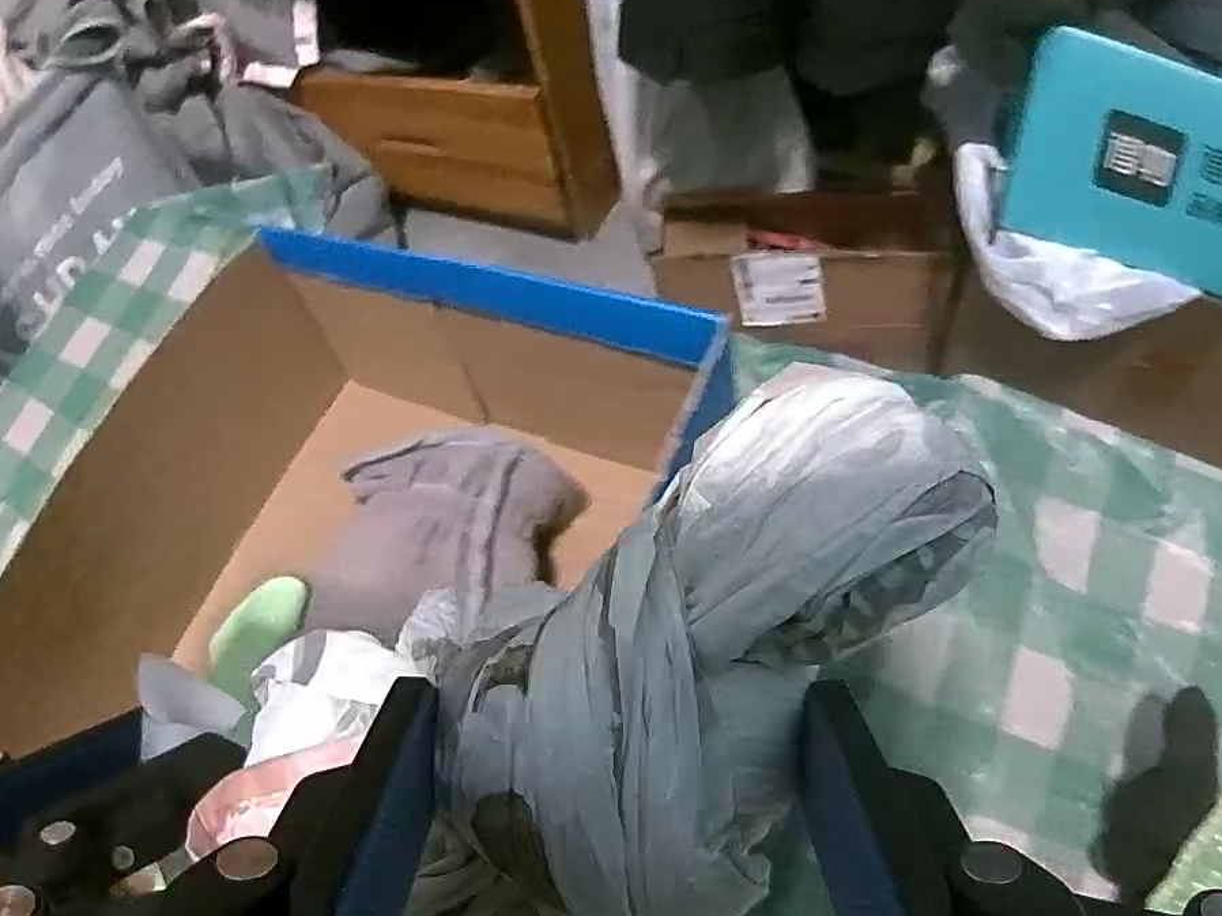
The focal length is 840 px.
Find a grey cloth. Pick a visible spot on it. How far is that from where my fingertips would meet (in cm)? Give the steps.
Where the fingertips would meet: at (625, 725), depth ≈ 12.9 cm
Grey cloth: at (460, 512), depth ≈ 31.3 cm
Ahead = object depth - fingertip depth = 31.3 - 12.9 = 18.4 cm
Right of the fingertips ≈ -6.0 cm
Down from the fingertips ≈ -2.9 cm
Straight-line distance = √(ahead² + right² + down²) = √(18.4² + (-6.0)² + (-2.9)²) = 19.6 cm
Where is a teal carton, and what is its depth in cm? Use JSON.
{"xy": [1147, 161], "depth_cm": 39.1}
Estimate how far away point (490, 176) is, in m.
0.89
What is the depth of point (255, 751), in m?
0.14
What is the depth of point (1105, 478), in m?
0.32
